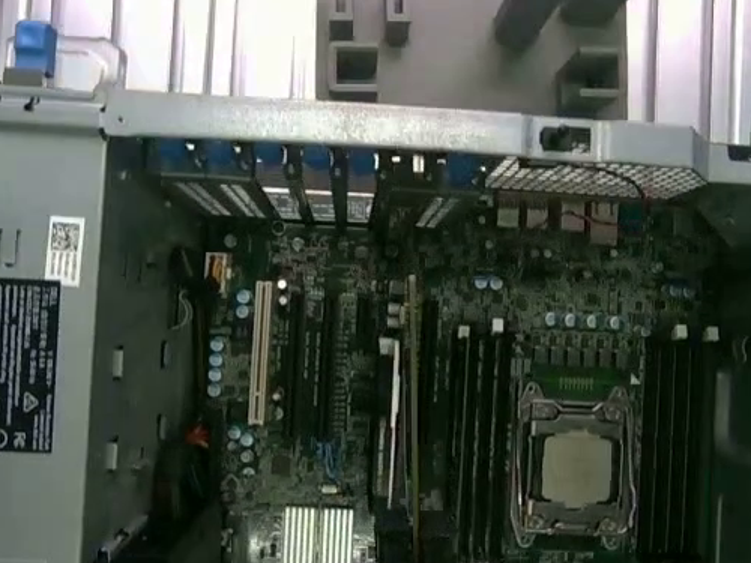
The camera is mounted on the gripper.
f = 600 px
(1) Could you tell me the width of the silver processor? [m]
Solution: 0.044 meters
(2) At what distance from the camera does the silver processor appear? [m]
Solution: 0.366 meters
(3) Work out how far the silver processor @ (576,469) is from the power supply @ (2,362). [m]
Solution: 0.311 meters
